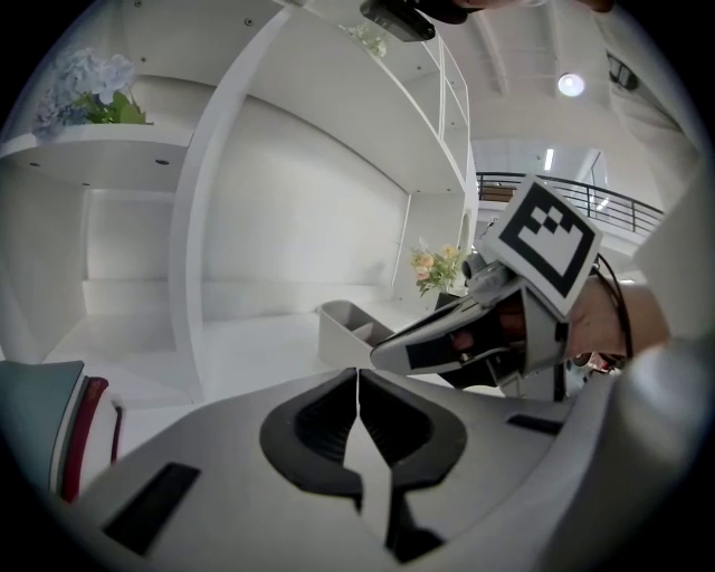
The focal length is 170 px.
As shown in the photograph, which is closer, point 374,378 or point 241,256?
point 374,378

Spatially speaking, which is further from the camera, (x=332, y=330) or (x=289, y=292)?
(x=289, y=292)

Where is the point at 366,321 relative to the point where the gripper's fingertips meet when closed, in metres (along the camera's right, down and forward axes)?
(0.011, 0.014, 0.207)

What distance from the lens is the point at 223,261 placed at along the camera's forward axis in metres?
0.307

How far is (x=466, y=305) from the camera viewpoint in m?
0.113

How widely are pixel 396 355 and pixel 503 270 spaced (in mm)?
94

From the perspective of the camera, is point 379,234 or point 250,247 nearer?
point 250,247

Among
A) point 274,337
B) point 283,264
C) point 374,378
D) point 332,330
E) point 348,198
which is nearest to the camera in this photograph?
point 374,378

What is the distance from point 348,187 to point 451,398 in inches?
21.82

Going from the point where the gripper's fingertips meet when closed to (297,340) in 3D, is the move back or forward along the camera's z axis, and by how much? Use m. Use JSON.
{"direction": "forward", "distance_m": 0.206}

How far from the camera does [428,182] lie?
0.548 metres

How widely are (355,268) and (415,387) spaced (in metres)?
0.534

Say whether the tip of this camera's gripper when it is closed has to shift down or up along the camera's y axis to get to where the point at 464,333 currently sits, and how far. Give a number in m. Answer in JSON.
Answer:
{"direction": "up", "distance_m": 0.023}

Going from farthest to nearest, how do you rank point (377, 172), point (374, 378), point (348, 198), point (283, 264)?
1. point (377, 172)
2. point (348, 198)
3. point (283, 264)
4. point (374, 378)

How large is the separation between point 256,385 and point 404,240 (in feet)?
2.390

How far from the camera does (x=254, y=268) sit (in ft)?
1.177

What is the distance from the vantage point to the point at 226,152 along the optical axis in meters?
0.240

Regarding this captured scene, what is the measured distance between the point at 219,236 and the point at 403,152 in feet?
1.714

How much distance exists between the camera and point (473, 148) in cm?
328.6

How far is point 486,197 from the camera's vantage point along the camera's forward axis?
11.071 feet

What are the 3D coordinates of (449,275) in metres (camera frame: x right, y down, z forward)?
(0.284, -0.032, 0.479)

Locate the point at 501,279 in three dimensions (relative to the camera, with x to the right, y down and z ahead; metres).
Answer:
(0.083, -0.004, 0.080)

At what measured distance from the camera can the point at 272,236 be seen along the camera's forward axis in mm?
370

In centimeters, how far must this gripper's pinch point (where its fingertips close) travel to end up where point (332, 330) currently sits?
14.9

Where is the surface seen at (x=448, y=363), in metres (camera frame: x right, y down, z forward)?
(0.062, 0.053, 0.100)

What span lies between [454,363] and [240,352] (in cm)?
29.4

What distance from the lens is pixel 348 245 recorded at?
542 millimetres
